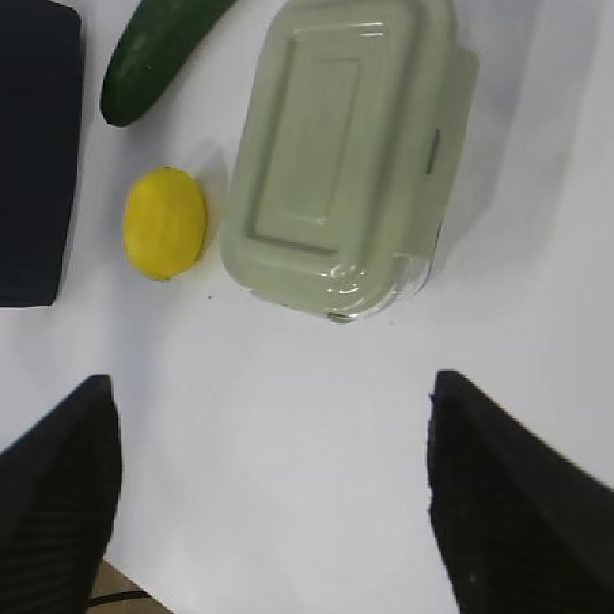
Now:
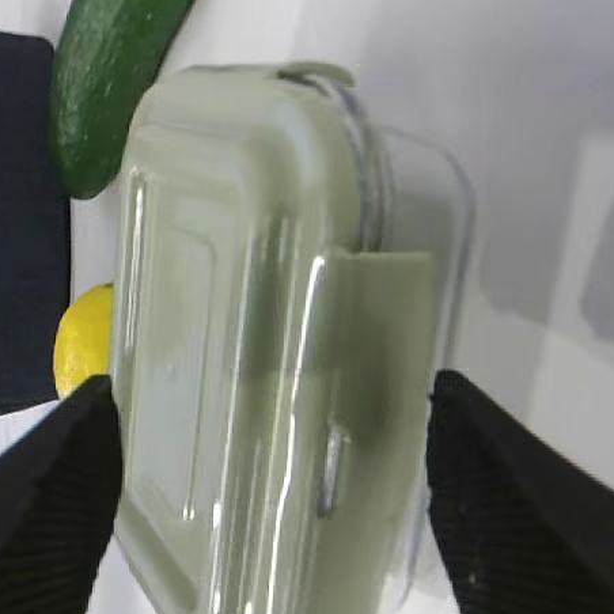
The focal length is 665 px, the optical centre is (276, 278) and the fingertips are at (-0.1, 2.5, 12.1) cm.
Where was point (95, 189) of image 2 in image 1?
[132, 118]
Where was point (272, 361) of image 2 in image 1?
[407, 99]
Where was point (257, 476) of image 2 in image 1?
[393, 155]
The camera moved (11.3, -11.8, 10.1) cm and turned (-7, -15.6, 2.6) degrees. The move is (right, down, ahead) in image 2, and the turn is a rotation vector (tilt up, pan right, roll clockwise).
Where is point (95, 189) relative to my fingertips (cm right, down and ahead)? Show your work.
In image 1: (132, 118)
Lens distortion: small
Without the rotation = (132, 118) rotated by (7, 15.6, -2.6) degrees = (305, 36)
Disparity in x = 305 − 95 = 210 px
Pixels from centre = 305 − 276 = 29 px
Depth = (focal length × move right − pixels from centre × move ahead) ÷ disparity = (665 × 11.3 − 29 × 10.1) ÷ 210 = (7514.5 − 292.9) ÷ 210 = 7221.6 ÷ 210 = 34.4 cm
Right of the camera = (x − centre x) × depth ÷ focal length = (95 − 276) × 34.4 ÷ 665 = -9.4 cm
Down from the camera = (y − centre y) × depth ÷ focal length = (189 − 278) × 34.4 ÷ 665 = -4.6 cm
Offset = (right, down, depth) − fingertips = (-9.4, -4.6, 34.4) − (-0.1, 2.5, 12.1) = (-9.3, -7.1, 22.3) cm
Between the fingers? no
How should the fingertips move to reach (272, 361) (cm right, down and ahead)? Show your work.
In image 1: (407, 99)
Lens distortion: small
Without the rotation = (407, 99) rotated by (7, 15.6, -2.6) degrees = (611, -26)
Disparity in y = -26 − 361 = -387 px
Pixels from centre = -26 − 278 = -304 px
Depth = (focal length × move down − pixels from centre × move ahead) ÷ disparity = (665 × (-11.8) − (-304) × 10.1) ÷ (-387) = (-7847 − (-3070.4)) ÷ (-387) = -4776.6 ÷ (-387) = 12.3 cm
Right of the camera = (x − centre x) × depth ÷ focal length = (272 − 276) × 12.3 ÷ 665 = -0.1 cm
Down from the camera = (y − centre y) × depth ÷ focal length = (361 − 278) × 12.3 ÷ 665 = 1.5 cm
Offset = (right, down, depth) − fingertips = (-0.1, 1.5, 12.3) − (-0.1, 2.5, 12.1) = (0.0, -1.0, 0.2) cm
Between the fingers? maybe
